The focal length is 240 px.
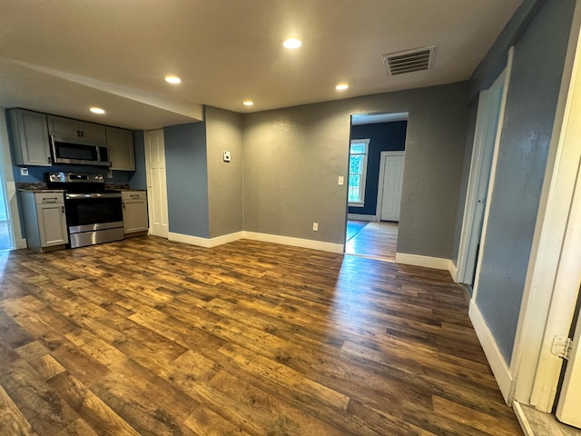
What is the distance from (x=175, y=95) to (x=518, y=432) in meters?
4.40

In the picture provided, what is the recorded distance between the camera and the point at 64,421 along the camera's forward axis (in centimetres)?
115

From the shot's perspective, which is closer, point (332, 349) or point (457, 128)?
point (332, 349)

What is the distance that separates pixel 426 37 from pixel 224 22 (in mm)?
1604

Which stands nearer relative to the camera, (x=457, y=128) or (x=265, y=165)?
(x=457, y=128)

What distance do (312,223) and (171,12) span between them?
10.3 feet

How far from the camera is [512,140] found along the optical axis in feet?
5.37

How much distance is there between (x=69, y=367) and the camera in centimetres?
148

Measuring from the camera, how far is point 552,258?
3.79 ft

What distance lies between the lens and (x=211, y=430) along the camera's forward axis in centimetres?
113

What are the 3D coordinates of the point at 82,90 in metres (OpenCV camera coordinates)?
(-2.40, -1.47, 2.77)

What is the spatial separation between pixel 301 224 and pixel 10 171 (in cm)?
460

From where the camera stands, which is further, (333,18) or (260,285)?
(260,285)

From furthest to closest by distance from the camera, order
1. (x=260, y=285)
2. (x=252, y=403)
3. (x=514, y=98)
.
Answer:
(x=260, y=285) > (x=514, y=98) > (x=252, y=403)

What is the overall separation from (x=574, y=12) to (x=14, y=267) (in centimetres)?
539

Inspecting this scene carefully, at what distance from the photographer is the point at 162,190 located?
4754mm

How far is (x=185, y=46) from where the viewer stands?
2096 mm

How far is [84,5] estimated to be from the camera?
1.59m

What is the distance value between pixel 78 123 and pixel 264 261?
3.96 m

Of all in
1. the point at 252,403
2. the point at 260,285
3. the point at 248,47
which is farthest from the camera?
the point at 260,285

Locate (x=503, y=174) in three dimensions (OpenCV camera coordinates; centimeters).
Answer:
(153, -31, 173)

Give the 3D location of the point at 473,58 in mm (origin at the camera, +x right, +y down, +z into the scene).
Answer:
(1762, -1534, 2314)

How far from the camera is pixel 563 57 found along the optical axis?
1.14 meters
